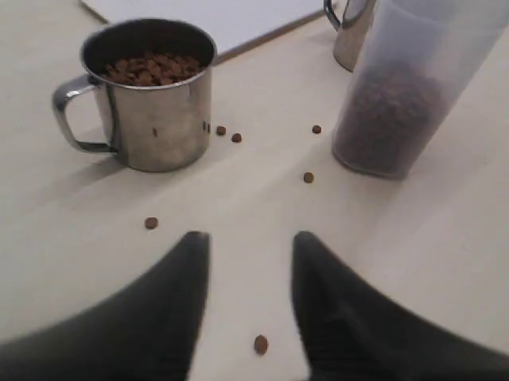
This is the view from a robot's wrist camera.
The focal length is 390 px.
How wide must the gripper open to fit around the full mug, in centimetres? Answer: around 9.2 centimeters
What depth does the camera see the full mug at, in centimetres? Answer: around 22.4 centimeters
